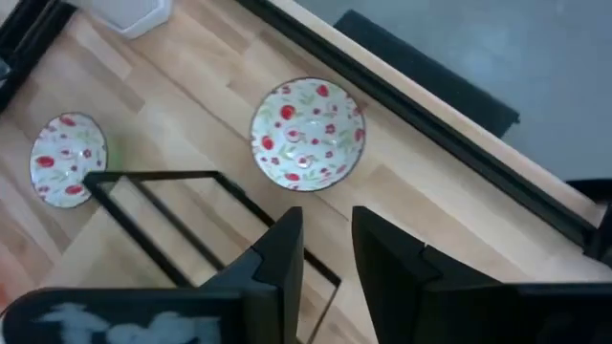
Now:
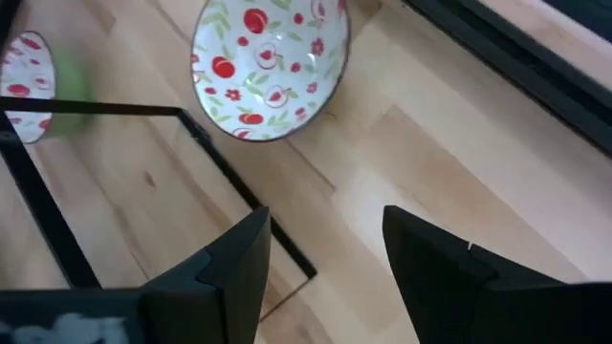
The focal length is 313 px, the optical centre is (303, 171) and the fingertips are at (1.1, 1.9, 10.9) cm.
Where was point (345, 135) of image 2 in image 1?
[349, 183]
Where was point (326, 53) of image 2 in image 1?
[337, 133]
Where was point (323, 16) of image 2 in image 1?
[336, 111]
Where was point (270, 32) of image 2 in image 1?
[296, 119]
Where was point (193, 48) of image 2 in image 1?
[249, 131]
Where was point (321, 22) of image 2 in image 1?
[334, 114]
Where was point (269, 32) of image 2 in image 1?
[295, 119]
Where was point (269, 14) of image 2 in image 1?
[297, 108]
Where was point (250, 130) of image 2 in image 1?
[298, 184]
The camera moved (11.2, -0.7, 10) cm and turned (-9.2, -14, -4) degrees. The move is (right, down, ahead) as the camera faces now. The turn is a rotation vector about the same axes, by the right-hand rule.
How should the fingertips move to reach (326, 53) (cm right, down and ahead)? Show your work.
In image 1: (337, 133)
Lens distortion: small
Without the rotation = (337, 133) rotated by (9.2, 14, 4) degrees = (426, 82)
Shift in x = 426 − 326 = 100 px
Pixels from centre = 426 − 303 = 123 px
Depth = (focal length × move right − pixels from centre × move ahead) ÷ shift = (313 × 11.2 − 123 × 10) ÷ 100 = (3505.6 − 1230) ÷ 100 = 2275.6 ÷ 100 = 22.8 cm
Right of the camera = (x − centre x) × depth ÷ focal length = (326 − 303) × 22.8 ÷ 313 = 1.7 cm
Down from the camera = (y − centre y) × depth ÷ focal length = (53 − 171) × 22.8 ÷ 313 = -8.6 cm
From the fingertips = (right, down, depth) − fingertips = (1.7, -8.6, 22.8) − (1.1, 1.9, 10.9) = (0.6, -10.5, 11.9) cm
Between the fingers? no
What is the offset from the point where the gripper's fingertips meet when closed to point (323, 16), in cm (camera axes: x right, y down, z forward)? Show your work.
In image 1: (336, 111)
Lens distortion: small
Without the rotation = (336, 111) rotated by (9.2, 14, 4) degrees = (427, 57)
Shift in x = 427 − 323 = 104 px
Pixels from centre = 427 − 303 = 124 px
Depth = (focal length × move right − pixels from centre × move ahead) ÷ shift = (313 × 11.2 − 124 × 10) ÷ 104 = (3505.6 − 1240) ÷ 104 = 2265.6 ÷ 104 = 21.8 cm
Right of the camera = (x − centre x) × depth ÷ focal length = (323 − 303) × 21.8 ÷ 313 = 1.4 cm
Down from the camera = (y − centre y) × depth ÷ focal length = (16 − 171) × 21.8 ÷ 313 = -10.8 cm
From the fingertips = (right, down, depth) − fingertips = (1.4, -10.8, 21.8) − (1.1, 1.9, 10.9) = (0.3, -12.7, 10.9) cm
Between the fingers? no
